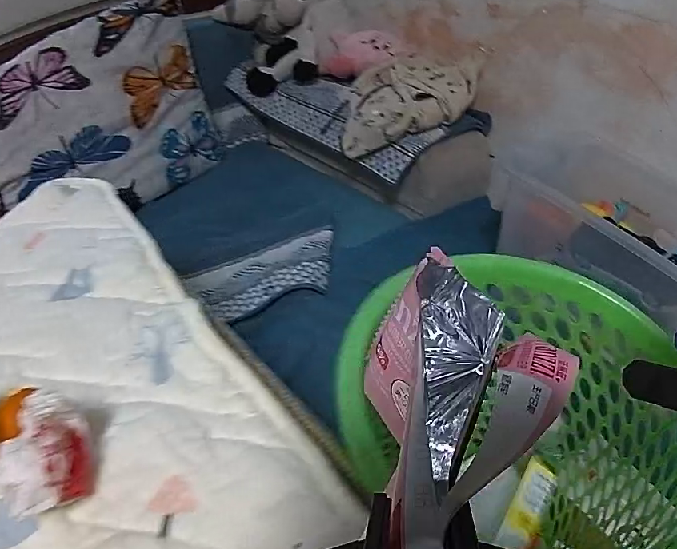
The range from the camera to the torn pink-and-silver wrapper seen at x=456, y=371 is eleven centimetres.
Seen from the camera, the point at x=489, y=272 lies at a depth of thirty-seven centimetres.
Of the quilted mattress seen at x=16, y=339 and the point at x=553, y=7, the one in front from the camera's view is the quilted mattress seen at x=16, y=339.
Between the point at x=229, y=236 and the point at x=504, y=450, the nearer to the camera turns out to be the point at x=504, y=450.
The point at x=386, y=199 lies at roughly one hundred three centimetres from the camera.
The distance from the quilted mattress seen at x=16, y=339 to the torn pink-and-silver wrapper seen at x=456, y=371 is thirty-four centimetres.
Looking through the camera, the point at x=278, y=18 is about one hundred fifteen centimetres away.
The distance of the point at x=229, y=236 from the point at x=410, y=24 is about sixty-five centimetres.
